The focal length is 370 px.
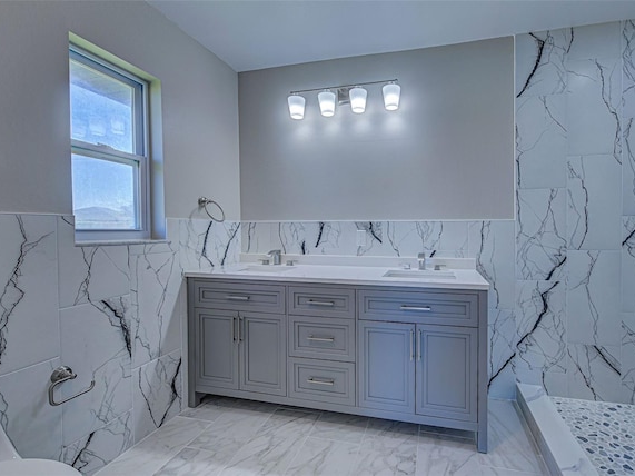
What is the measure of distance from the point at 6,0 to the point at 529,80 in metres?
2.79

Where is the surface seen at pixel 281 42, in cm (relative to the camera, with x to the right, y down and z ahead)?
(-24, -134, 254)

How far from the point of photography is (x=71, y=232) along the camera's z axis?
166 cm

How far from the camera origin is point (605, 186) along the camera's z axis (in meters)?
2.33

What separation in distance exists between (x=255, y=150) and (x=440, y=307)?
1.89 meters

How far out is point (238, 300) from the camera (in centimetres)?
233

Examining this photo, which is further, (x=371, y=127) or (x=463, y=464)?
(x=371, y=127)

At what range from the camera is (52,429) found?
1.58 metres

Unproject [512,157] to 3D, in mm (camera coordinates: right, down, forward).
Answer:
(1310, -543, 2470)

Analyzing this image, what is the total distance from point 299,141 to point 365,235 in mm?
895

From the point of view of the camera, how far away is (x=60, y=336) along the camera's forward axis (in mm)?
1614

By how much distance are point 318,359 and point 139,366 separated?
3.27ft

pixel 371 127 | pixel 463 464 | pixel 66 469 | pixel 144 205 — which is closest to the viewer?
pixel 66 469

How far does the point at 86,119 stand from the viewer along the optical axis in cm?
188

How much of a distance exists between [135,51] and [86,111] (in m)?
0.44

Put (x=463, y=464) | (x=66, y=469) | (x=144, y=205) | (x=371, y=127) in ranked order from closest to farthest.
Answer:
(x=66, y=469) → (x=463, y=464) → (x=144, y=205) → (x=371, y=127)

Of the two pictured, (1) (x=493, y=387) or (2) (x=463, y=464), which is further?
(1) (x=493, y=387)

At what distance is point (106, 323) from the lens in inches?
72.3

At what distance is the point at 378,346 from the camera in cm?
208

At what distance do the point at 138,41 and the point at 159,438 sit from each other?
220cm

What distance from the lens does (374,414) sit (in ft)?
6.85

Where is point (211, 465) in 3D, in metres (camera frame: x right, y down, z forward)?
(-0.52, 1.12, 1.83)

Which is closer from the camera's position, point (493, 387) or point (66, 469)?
point (66, 469)
